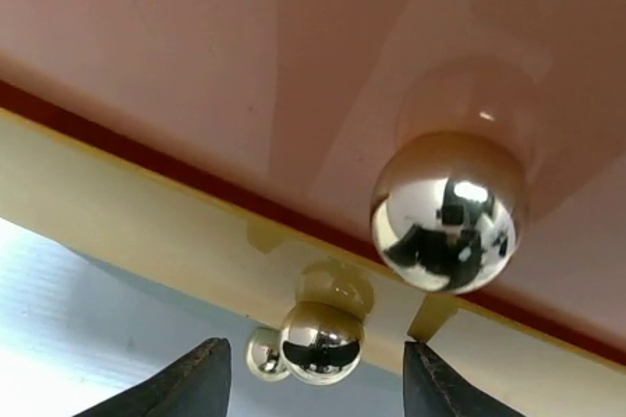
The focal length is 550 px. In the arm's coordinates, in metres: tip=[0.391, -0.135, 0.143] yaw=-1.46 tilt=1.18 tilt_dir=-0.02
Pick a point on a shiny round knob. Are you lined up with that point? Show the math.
Shiny round knob: at (448, 198)
Going straight down, the gripper lands at: (314, 352)
Error right in the image ≈ -0.003 m
Error up in the image ≈ 0.008 m
Image right, in the arm's axes = (cos(yaw), sin(yaw)) = (cos(-1.46), sin(-1.46)) = (0.111, -0.994)
Image up, in the arm's axes = (-sin(yaw), cos(yaw)) = (0.994, 0.111)
Move = error right × image right + error up × image up = -0.003 × (0.111, -0.994) + 0.008 × (0.994, 0.111) = (0.008, 0.004) m
Target = tip + move = (0.391, -0.135) + (0.008, 0.004) = (0.399, -0.131) m
Distance to move = √(0.008² + 0.004²) = 0.009 m
Lined up (within 0.02 m)? 0.009 < 0.02, so yes
